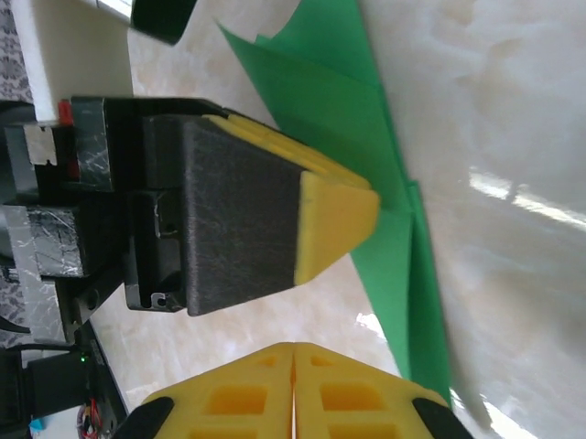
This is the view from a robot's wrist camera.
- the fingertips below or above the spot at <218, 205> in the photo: Below.
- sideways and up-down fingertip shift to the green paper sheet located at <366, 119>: 29 mm to the right; 48 mm up.
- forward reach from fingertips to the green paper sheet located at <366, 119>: 77 mm.
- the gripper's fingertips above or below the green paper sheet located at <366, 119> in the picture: Below.
